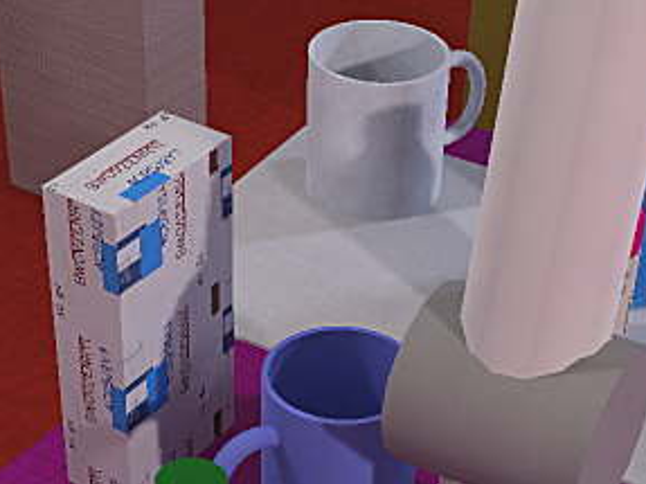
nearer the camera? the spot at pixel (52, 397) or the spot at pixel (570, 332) The spot at pixel (570, 332).
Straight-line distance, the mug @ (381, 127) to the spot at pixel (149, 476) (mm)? Approximately 288mm.
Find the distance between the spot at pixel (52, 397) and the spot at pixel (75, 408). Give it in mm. Approximately 1355mm.
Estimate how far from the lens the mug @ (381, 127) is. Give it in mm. Approximately 1002mm.
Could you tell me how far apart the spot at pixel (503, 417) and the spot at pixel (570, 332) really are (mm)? Approximately 43mm.
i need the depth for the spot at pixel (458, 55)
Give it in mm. Approximately 1050mm.
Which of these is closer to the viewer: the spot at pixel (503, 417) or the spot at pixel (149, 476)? The spot at pixel (503, 417).
